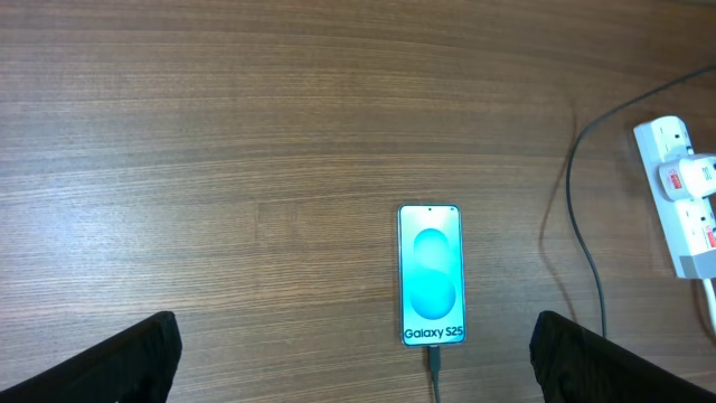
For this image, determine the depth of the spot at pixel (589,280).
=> ~17.1in
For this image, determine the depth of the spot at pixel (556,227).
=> ~17.1in
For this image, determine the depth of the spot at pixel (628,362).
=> ~2.6in
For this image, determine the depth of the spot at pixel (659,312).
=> ~17.6in
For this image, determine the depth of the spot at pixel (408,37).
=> ~17.0in
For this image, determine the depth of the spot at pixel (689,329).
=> ~17.8in
